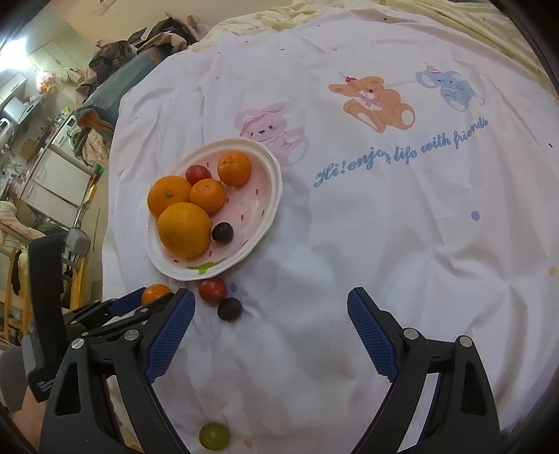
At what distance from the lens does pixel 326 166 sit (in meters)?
0.222

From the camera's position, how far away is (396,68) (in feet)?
0.783

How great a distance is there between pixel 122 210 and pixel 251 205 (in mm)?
228

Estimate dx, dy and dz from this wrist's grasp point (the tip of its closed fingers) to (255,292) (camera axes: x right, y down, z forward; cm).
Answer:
(-1.7, 2.2, 7.4)

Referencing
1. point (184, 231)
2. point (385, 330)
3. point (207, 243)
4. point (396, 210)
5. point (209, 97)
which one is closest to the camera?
point (385, 330)

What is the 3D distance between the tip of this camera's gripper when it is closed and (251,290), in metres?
0.082

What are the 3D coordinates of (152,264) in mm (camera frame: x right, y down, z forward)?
(-158, 43, 254)

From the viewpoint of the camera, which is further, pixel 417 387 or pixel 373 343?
pixel 373 343

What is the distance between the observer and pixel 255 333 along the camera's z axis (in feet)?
0.612

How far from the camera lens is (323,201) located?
0.688 ft

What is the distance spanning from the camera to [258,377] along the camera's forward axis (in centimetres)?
16.4

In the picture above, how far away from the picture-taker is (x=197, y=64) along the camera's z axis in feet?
1.598

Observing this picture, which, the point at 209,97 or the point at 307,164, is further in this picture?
the point at 209,97

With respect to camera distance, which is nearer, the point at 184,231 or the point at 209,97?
the point at 184,231

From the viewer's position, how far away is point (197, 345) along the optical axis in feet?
0.644

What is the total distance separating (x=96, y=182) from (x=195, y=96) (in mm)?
2331

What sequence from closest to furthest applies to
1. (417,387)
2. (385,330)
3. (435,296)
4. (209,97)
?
(417,387) < (385,330) < (435,296) < (209,97)

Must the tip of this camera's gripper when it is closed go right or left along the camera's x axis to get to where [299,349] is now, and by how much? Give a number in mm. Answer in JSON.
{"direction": "right", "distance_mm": 23}

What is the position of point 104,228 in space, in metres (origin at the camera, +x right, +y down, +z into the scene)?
(-1.301, -0.031, 1.318)

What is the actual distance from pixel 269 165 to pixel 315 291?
0.149 metres

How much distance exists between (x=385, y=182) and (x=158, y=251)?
272 mm

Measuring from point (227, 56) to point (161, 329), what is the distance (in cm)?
58.7

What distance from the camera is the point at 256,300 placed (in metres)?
0.200

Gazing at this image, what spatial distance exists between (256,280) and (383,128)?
23.0cm

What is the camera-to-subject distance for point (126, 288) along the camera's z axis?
0.244m

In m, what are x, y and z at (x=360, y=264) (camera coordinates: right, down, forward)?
(0.074, 0.027, 0.168)

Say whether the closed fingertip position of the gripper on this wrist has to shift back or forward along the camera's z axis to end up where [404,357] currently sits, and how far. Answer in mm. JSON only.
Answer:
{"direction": "back", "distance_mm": 70}
